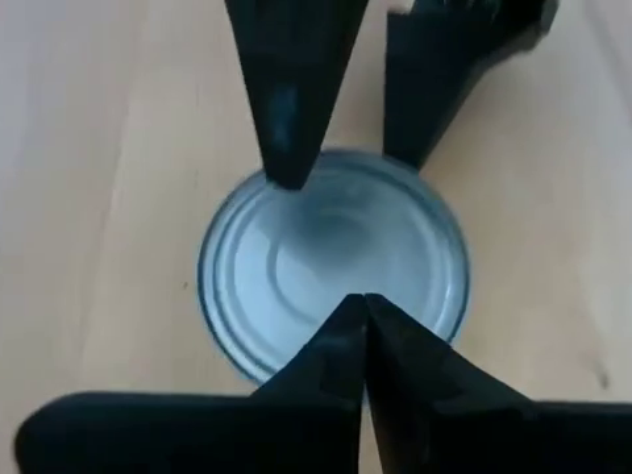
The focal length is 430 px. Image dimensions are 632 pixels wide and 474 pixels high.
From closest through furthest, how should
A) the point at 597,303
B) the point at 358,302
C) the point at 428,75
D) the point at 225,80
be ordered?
the point at 358,302 → the point at 597,303 → the point at 428,75 → the point at 225,80

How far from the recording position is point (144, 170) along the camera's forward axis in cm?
19.1

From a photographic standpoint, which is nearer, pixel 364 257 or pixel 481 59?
pixel 364 257

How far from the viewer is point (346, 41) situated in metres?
0.109

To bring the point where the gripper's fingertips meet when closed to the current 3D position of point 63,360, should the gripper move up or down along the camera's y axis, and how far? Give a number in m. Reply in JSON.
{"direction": "down", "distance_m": 0.025}

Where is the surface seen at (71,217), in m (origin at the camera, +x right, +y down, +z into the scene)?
(-0.104, -0.008, 0.183)

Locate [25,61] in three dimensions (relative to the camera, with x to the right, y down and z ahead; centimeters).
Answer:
(-15.3, -9.2, 22.5)

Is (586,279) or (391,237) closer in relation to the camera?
(391,237)

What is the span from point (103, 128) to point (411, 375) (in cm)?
19.4

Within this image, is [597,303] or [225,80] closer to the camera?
[597,303]

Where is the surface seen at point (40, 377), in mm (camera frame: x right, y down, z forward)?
(-100, 51, 155)

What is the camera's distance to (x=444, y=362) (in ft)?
0.227

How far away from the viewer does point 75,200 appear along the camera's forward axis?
18.6 centimetres

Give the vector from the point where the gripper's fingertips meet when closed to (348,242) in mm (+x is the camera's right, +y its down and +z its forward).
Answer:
(-2, -18, 26)

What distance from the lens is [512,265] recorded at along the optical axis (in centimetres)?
16.4

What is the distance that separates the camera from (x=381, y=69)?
0.690ft

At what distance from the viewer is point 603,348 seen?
0.149m

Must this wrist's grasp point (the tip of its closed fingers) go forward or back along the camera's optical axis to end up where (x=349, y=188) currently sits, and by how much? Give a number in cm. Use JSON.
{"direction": "forward", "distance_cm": 3.0}

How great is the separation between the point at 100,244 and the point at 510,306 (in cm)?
16.4

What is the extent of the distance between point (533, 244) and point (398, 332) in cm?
11.2

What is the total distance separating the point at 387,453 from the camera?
0.273ft

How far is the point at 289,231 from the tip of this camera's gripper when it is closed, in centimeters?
4.0

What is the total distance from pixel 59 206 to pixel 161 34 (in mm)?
108

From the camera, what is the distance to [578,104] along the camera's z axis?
0.196 meters

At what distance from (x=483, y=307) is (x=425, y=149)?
0.070 metres

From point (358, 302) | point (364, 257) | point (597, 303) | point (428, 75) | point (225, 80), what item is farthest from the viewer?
point (225, 80)

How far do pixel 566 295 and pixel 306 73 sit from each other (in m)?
0.125
